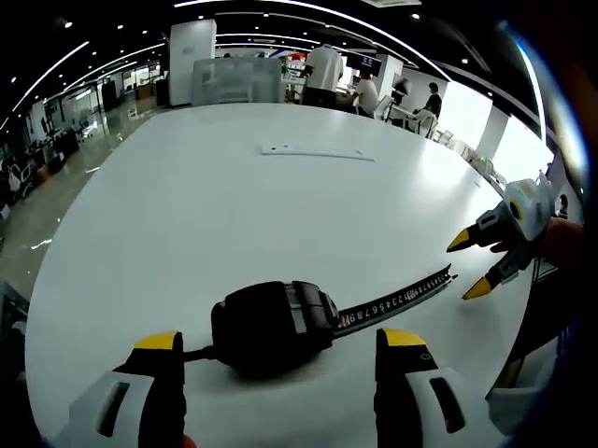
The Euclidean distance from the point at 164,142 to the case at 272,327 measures 20.4 inches.
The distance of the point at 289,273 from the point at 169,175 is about 10.8 inches.
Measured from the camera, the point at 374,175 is 15.0 inches away.
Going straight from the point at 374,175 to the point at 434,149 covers 31.4 inches.
